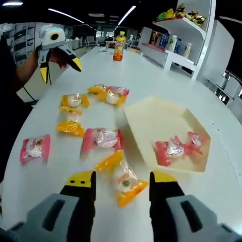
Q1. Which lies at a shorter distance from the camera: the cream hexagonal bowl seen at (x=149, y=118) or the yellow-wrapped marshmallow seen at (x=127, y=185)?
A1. yellow-wrapped marshmallow

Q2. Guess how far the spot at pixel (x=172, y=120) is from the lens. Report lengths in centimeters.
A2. 25.3

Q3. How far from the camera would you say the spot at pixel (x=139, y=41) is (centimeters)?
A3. 489.5

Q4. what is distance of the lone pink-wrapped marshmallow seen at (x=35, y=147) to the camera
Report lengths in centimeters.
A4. 12.3

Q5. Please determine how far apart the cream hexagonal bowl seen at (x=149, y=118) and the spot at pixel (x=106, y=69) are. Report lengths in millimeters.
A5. 368

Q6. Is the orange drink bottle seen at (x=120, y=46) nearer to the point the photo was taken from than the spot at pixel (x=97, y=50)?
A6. yes

